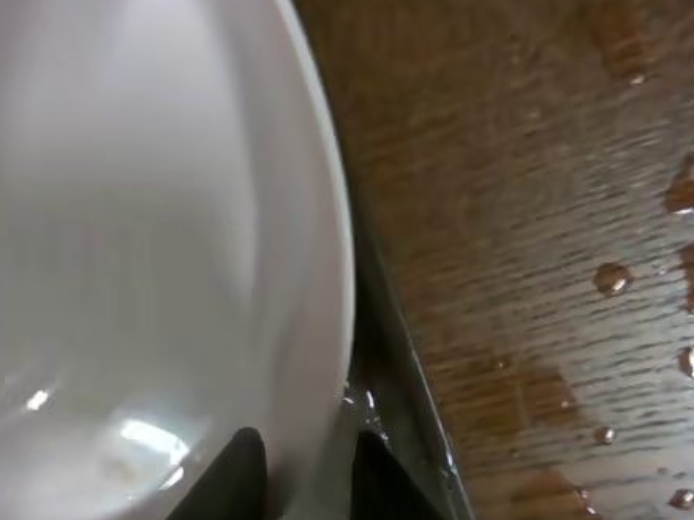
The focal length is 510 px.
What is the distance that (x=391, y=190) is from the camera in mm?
98

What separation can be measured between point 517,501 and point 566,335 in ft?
0.133

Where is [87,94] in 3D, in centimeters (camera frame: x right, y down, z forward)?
(-5.2, -3.4, 10.0)

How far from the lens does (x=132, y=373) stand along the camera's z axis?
0.115 meters

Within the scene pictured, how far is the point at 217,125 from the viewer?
0.099 meters

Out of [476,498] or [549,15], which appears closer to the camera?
[549,15]

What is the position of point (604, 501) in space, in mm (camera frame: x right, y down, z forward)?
(55, 52, 114)

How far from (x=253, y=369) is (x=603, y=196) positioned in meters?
0.077

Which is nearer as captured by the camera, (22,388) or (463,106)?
(463,106)

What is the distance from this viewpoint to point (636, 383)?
0.346ft

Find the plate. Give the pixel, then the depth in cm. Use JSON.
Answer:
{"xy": [40, 222], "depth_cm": 10.8}

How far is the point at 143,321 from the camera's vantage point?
0.365ft

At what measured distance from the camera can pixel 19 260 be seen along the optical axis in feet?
0.363

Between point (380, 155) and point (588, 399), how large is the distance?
65 mm

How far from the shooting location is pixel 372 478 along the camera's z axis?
0.074m

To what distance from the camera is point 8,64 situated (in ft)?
0.325
